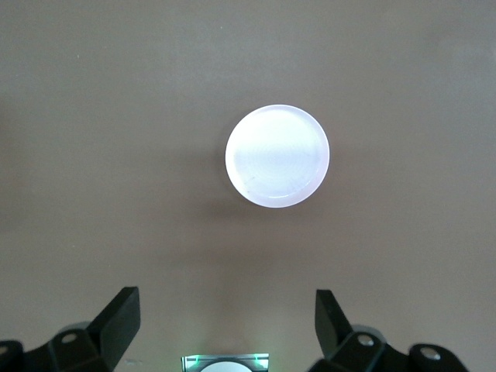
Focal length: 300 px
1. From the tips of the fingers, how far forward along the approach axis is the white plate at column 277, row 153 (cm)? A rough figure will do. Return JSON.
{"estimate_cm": 39}
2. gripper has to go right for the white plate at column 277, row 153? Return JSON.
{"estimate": true}
